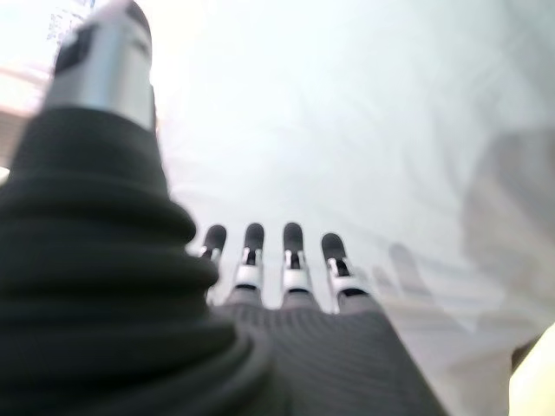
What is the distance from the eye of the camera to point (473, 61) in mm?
268

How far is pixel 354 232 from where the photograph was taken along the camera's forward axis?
1.023 feet

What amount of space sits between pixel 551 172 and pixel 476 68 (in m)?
0.116

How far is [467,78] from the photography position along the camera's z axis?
270mm

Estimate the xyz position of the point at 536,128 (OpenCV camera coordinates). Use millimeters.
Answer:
(253, -58, 253)

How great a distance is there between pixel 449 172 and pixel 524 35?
0.454 ft

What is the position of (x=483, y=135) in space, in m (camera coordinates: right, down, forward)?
(0.215, -0.054, 0.265)

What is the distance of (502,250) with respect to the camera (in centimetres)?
25.4

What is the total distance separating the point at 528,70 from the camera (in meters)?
0.254

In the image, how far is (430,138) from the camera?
0.920 feet

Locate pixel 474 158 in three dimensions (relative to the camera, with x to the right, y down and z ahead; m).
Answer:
(0.209, -0.033, 0.267)

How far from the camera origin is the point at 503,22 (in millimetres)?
263

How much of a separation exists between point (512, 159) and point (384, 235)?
0.430 ft

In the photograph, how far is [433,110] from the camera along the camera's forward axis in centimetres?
28.1

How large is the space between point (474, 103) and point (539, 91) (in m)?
0.050

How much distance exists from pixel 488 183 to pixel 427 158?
0.056 metres

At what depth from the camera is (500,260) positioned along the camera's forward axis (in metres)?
0.254
